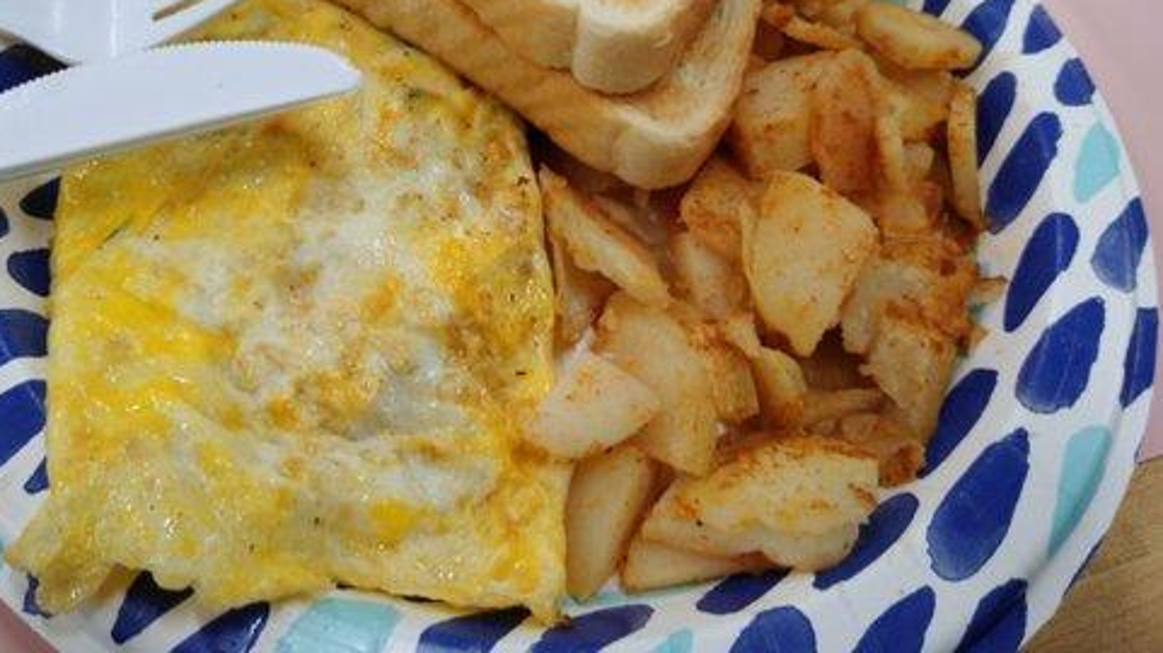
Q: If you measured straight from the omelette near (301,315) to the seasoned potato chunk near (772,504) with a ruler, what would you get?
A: ~9.0 centimeters.
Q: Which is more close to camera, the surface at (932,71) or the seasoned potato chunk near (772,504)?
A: The seasoned potato chunk near (772,504).
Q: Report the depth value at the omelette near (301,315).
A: ~31.3 centimeters.
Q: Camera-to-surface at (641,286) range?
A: ~32.4 centimeters.
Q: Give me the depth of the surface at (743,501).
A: ~30.1 centimeters.
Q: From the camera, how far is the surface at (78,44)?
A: ~33.3 centimeters.
